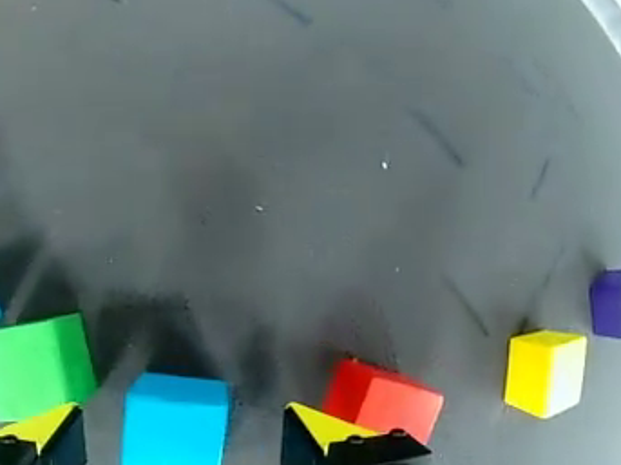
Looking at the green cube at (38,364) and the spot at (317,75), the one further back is the spot at (317,75).
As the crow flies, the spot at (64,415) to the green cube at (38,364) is 1.8 cm.
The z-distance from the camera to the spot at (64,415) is 7.9 cm.
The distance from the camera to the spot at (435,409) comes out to 11.2 cm.
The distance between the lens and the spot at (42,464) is 5.5 cm.
